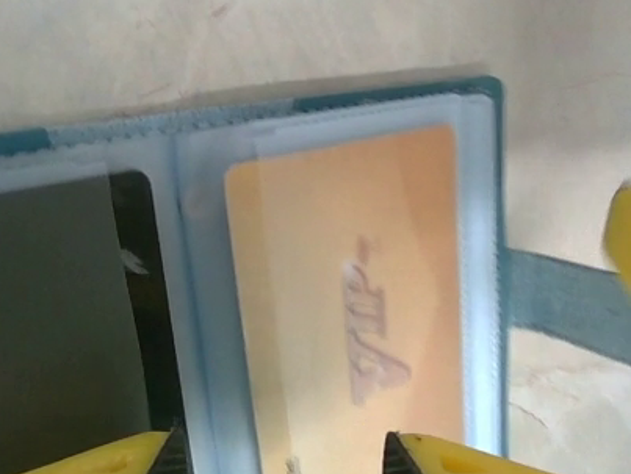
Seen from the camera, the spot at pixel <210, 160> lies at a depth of 9.8 cm.
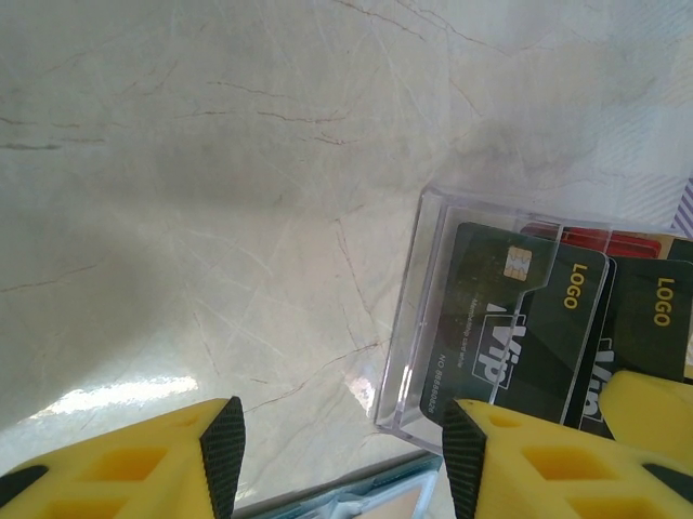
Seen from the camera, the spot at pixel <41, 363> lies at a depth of 9.0 cm.
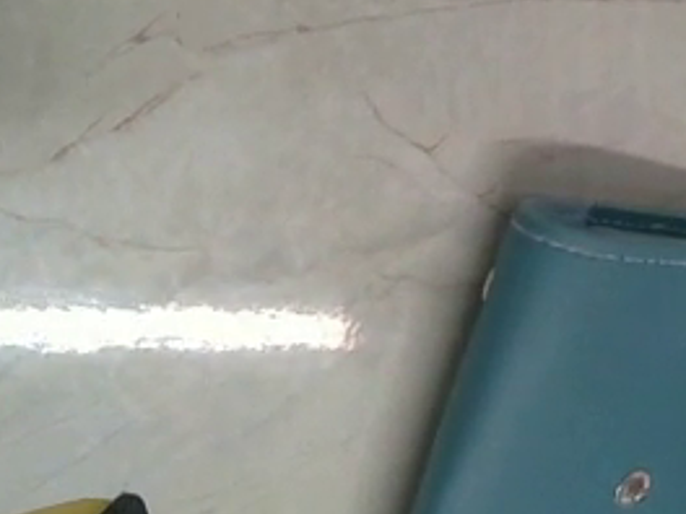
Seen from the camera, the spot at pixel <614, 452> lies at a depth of 19.3 cm.
